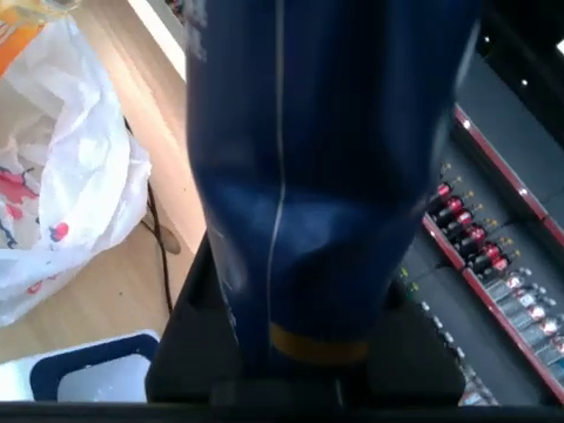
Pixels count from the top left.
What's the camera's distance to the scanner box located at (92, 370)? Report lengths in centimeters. 21.5 centimeters.
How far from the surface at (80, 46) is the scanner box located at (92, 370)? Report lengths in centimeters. 29.0 centimeters.
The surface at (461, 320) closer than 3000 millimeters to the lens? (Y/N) Y.
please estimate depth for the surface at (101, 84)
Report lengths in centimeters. 36.0 centimeters.
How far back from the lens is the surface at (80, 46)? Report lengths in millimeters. 345 millimeters.
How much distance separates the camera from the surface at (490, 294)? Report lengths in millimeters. 1596 millimeters.
